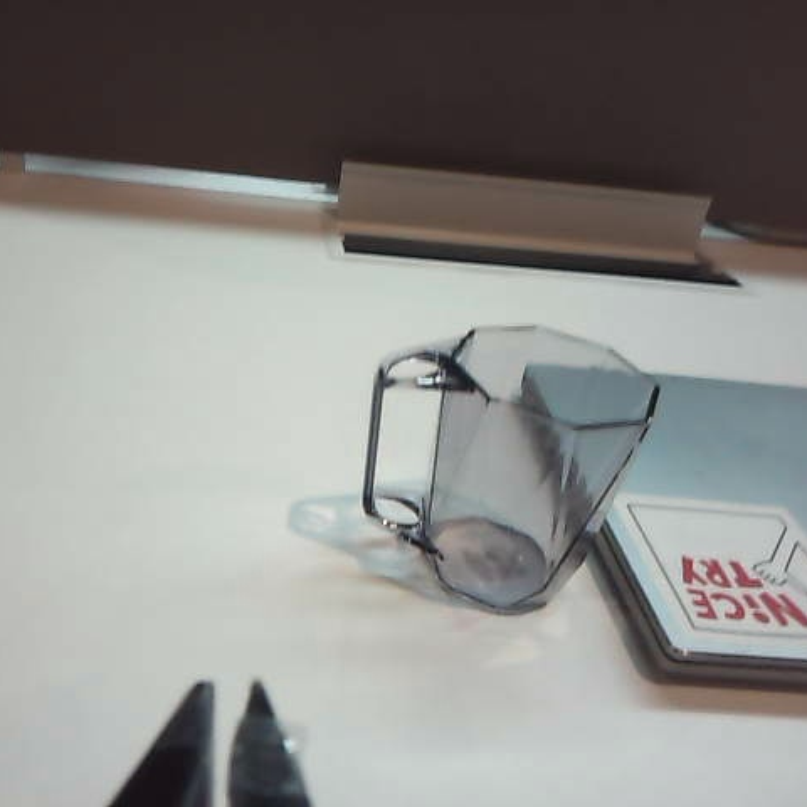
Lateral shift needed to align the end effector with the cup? right 3.7 inches
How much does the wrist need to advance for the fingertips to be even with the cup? about 6.7 inches
